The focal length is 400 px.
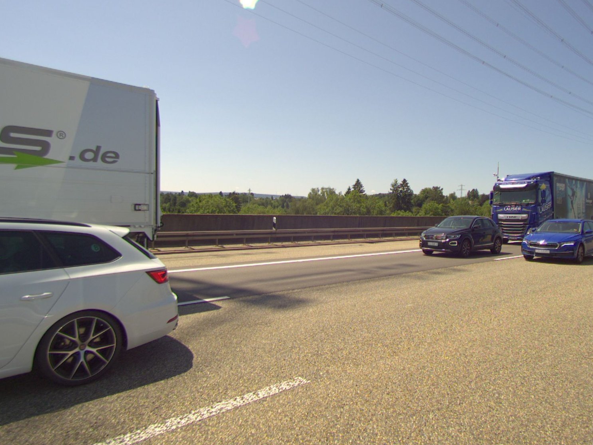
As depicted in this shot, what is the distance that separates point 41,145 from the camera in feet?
20.6

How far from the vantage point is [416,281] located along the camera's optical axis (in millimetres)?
8916

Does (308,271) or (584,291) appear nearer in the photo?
(584,291)

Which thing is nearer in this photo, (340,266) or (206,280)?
(206,280)

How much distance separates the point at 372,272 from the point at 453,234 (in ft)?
18.1

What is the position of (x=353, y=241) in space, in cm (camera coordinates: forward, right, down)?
(2080, 300, 98)

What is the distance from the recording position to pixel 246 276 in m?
9.47

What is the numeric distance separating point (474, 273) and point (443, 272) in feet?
2.57

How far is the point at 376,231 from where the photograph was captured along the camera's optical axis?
22.7 metres

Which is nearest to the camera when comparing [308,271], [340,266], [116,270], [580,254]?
[116,270]

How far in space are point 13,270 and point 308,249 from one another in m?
14.0

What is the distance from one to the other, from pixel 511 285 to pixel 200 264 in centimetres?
830

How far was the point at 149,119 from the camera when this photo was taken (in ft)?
23.9

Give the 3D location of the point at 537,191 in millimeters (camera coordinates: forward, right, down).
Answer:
(21093, 13189, -1620)

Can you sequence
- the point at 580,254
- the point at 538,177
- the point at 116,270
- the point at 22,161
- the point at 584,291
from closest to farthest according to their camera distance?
1. the point at 116,270
2. the point at 22,161
3. the point at 584,291
4. the point at 580,254
5. the point at 538,177

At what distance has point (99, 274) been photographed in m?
3.70

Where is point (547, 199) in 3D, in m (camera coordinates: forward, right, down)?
(19.86, 12.95, -1.12)

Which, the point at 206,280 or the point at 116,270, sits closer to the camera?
the point at 116,270

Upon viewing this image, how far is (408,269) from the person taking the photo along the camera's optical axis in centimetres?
1084

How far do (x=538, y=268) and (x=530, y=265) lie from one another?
55 centimetres

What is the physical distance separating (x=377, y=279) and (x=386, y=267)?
202cm

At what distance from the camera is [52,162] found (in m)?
6.38

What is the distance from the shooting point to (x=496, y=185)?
2173 centimetres
